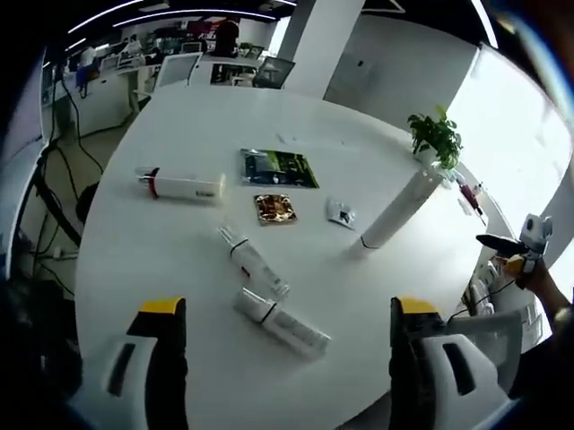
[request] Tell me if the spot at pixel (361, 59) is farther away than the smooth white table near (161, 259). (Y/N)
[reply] Y
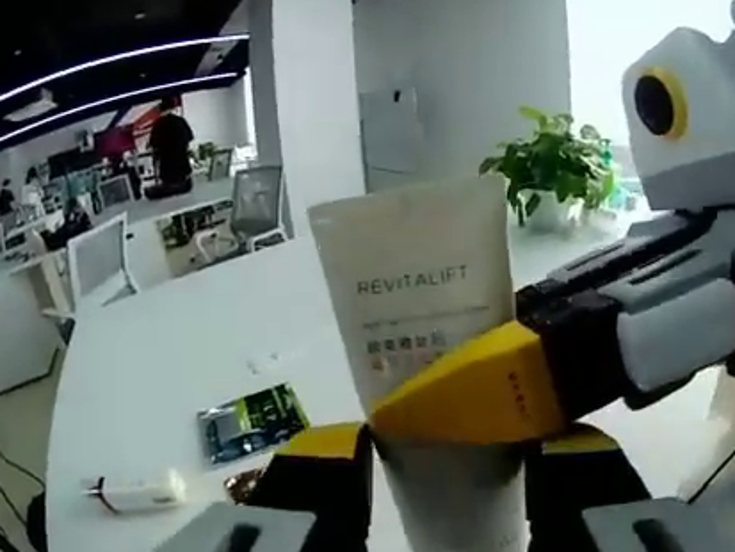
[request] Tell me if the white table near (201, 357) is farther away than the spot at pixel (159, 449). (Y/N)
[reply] Y
